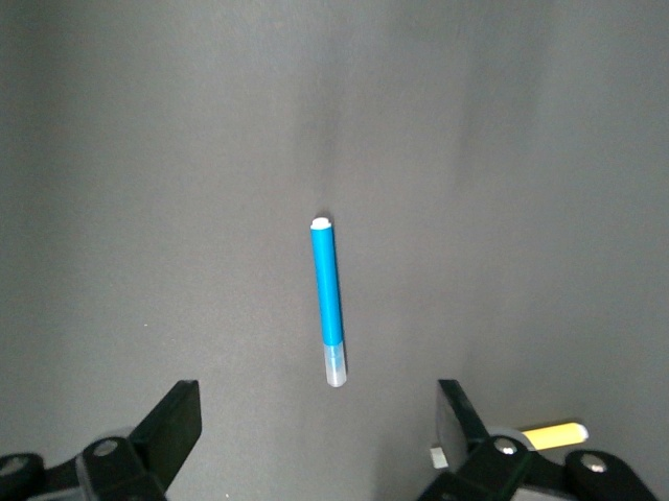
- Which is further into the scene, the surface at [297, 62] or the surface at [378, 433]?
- the surface at [378, 433]
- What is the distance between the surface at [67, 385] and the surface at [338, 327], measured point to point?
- 22.0 centimeters
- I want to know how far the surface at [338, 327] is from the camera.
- 31.1 centimeters
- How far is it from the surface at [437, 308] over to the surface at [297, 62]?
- 21.1 centimeters
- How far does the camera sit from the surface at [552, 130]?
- 29.8 centimeters
